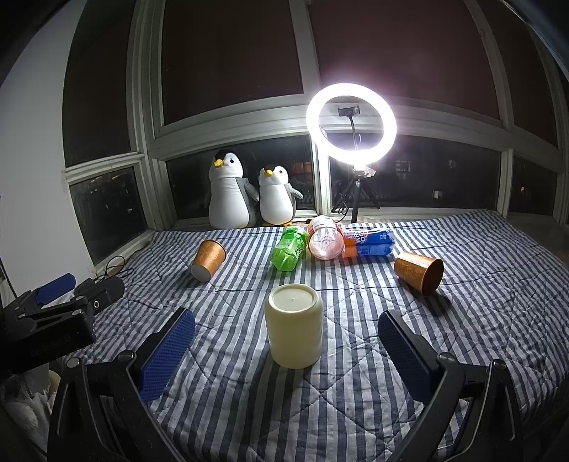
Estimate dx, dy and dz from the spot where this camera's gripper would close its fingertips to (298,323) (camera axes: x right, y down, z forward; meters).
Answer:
(0.014, 0.052, 0.109)

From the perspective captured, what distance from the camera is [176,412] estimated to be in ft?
0.65

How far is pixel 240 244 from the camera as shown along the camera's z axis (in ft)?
2.14

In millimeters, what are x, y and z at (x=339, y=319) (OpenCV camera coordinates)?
(89, 122, 343)

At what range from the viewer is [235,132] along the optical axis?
0.72 metres

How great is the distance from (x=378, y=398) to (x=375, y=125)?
2.466 feet

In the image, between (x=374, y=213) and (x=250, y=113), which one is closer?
(x=250, y=113)

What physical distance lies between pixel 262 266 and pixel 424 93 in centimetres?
86.2

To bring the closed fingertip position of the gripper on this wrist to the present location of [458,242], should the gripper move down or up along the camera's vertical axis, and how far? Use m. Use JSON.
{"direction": "up", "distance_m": 0.046}

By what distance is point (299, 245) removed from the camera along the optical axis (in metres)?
0.52

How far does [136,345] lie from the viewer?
301 mm

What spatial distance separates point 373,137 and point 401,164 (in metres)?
0.17

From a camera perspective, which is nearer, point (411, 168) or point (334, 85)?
point (334, 85)

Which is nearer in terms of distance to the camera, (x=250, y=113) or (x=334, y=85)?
(x=334, y=85)

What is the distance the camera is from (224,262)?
0.57 m

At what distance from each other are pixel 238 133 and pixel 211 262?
507 mm

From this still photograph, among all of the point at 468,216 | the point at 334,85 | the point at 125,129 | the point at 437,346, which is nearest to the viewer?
the point at 437,346

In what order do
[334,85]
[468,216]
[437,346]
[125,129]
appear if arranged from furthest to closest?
1. [125,129]
2. [468,216]
3. [334,85]
4. [437,346]

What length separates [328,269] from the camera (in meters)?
0.49

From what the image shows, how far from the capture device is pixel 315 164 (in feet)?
2.47

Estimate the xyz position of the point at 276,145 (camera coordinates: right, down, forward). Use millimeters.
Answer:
(-34, -382, 773)

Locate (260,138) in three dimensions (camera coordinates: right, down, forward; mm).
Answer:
(-94, -406, 753)

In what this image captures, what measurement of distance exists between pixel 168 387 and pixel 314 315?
0.785 ft

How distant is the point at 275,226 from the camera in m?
0.80

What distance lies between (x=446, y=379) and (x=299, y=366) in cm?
24.6

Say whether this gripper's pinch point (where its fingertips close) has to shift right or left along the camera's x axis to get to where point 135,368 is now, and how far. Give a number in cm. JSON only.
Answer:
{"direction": "left", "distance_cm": 5.9}

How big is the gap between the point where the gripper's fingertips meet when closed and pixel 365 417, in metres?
0.20
